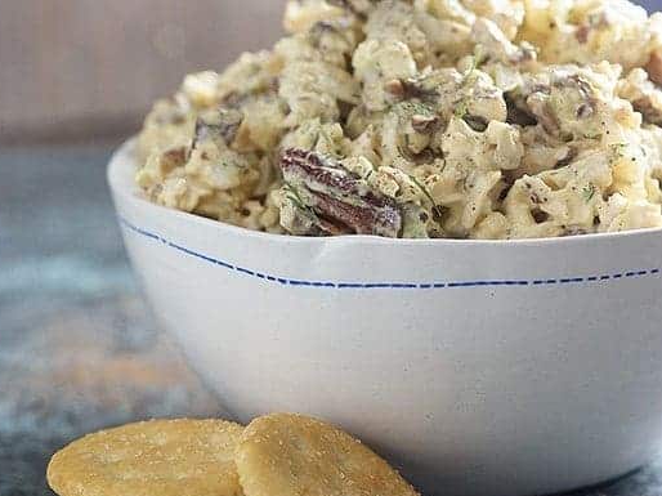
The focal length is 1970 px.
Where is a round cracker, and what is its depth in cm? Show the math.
Pixel: (151, 468)
Opposite edges: (48, 473), (233, 465)
Size in pixels = sqrt((233 - 48)**2 + (473 - 465)**2) = 185 px
True size ~ 4.4 cm
Depth = focal length * true size / size in pixels = 1970 * 4.4 / 185 = 46.9 cm
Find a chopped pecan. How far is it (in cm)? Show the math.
Pixel: (339, 196)
Opposite edges: (280, 157), (398, 235)
Size in pixels = sqrt((398 - 280)**2 + (235 - 157)**2) = 141 px
True size ~ 3.4 cm
Depth = focal length * true size / size in pixels = 1970 * 3.4 / 141 = 47.5 cm
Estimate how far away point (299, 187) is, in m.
0.475
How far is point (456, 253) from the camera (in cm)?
45.0
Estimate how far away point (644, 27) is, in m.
0.509
